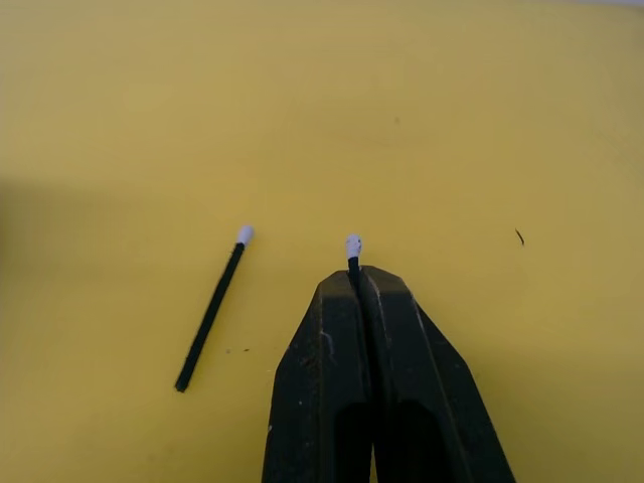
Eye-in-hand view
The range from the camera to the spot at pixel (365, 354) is 3in.
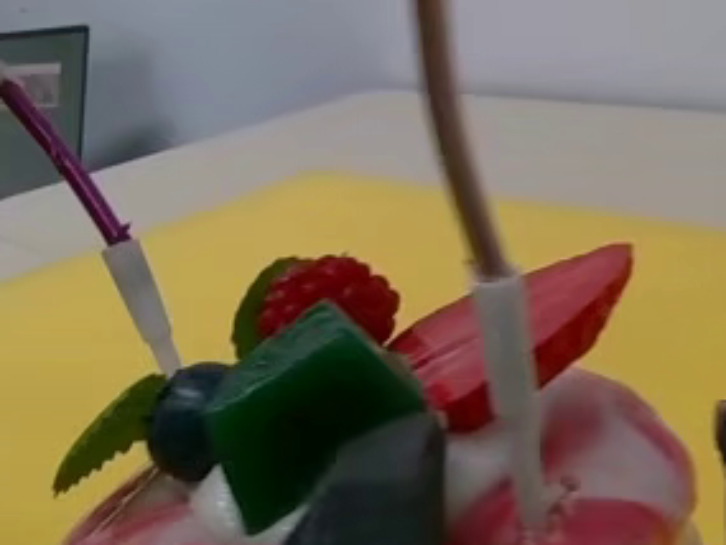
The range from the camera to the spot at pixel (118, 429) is 5in.
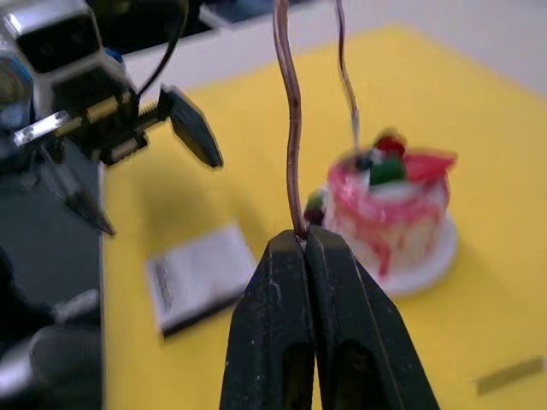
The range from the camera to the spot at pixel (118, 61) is 10in.
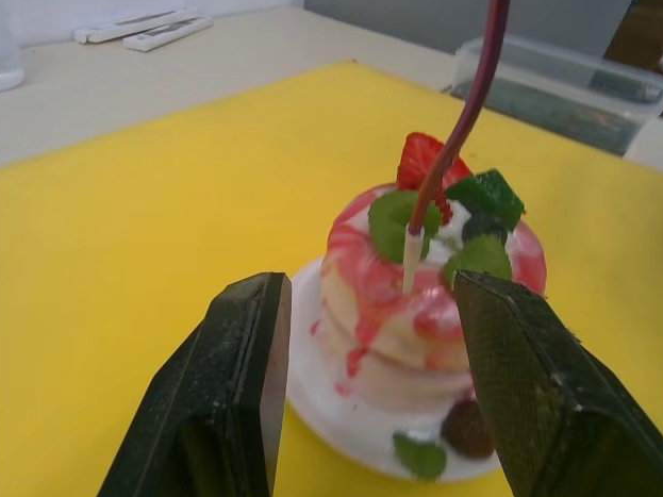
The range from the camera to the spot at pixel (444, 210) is 5in.
